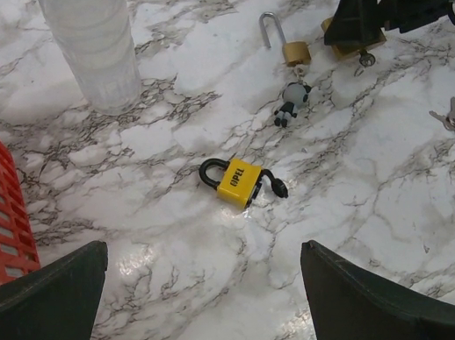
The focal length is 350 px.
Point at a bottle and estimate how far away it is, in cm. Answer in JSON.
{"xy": [87, 21], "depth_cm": 25.0}
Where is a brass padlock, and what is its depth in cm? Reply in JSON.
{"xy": [296, 51], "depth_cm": 41.8}
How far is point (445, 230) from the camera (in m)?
0.405
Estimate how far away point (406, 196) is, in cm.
40.8
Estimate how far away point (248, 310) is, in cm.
36.1
